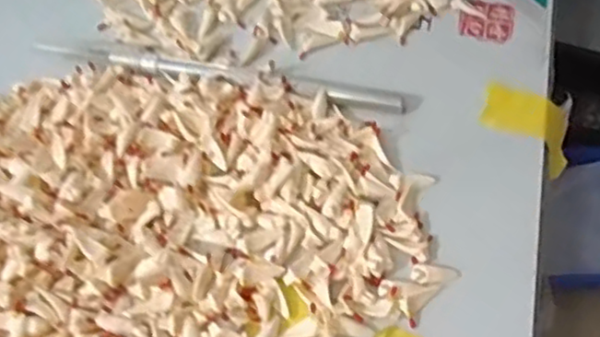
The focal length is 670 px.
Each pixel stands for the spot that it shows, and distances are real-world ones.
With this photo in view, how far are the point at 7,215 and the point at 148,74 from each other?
77 millimetres

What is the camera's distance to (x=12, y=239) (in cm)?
22.5

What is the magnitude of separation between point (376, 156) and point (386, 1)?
0.080 m

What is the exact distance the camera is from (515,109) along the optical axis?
0.856 ft

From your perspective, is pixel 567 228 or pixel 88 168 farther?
pixel 567 228

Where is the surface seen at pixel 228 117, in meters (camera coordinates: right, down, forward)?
(-0.026, -0.018, 0.255)

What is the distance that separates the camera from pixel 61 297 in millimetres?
215

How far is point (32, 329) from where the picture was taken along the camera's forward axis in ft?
0.688

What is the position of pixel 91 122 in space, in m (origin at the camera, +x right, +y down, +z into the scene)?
(-0.076, -0.016, 0.257)

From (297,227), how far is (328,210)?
12mm

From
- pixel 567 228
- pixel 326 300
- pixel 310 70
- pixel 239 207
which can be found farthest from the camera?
pixel 567 228

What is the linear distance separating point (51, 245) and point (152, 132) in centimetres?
5.5

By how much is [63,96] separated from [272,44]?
0.277 feet

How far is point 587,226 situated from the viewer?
1.035 m

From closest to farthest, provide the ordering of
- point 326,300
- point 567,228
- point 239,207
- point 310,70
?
point 326,300 → point 239,207 → point 310,70 → point 567,228

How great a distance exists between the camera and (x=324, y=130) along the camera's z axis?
0.830ft

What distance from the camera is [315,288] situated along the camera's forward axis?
0.220 metres

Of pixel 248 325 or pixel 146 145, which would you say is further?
pixel 146 145

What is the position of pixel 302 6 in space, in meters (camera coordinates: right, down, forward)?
(0.002, -0.068, 0.295)

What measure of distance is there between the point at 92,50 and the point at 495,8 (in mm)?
167

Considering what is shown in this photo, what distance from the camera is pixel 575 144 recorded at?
3.612 feet

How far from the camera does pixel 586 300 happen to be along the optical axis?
97.8 cm

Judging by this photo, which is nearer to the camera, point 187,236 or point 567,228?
point 187,236
